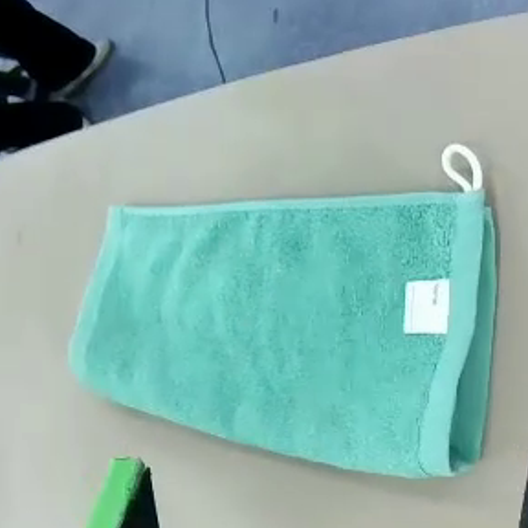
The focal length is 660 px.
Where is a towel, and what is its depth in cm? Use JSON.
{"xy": [297, 327], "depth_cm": 44.4}
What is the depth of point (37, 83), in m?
2.152
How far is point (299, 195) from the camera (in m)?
0.461
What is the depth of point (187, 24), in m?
1.926
